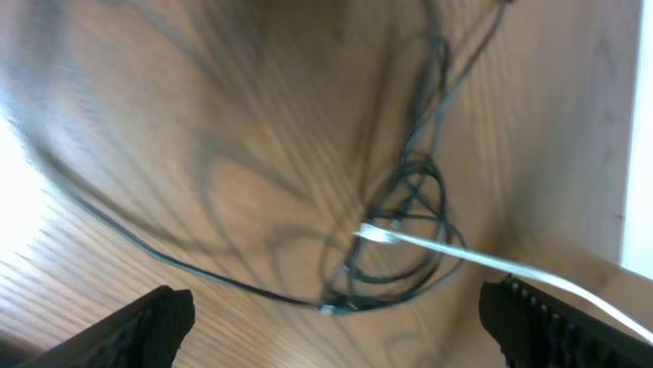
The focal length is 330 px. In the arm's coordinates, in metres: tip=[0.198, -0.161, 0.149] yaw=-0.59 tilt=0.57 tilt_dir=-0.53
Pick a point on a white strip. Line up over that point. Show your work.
White strip: at (374, 234)
Going straight down, the gripper lands at: (199, 150)
Gap right in the picture ≈ 0.150 m
Gap up in the picture ≈ -0.111 m
Picture right, in the arm's axes = (cos(yaw), sin(yaw)) = (cos(-0.59), sin(-0.59)) = (0.831, -0.556)
Picture up, in the arm's axes = (-sin(yaw), cos(yaw)) = (0.556, 0.831)
Move = gap right × picture right + gap up × picture up = 0.150 × (0.831, -0.556) + (-0.111) × (0.556, 0.831) = (0.063, -0.176) m
New position = tip + move = (0.198, -0.161) + (0.063, -0.176) = (0.261, -0.337) m
Length of the move = √(0.063² + (-0.176)²) = 0.187 m
Lined up already (within 0.02 m)? 0.187 ≥ 0.02, so no
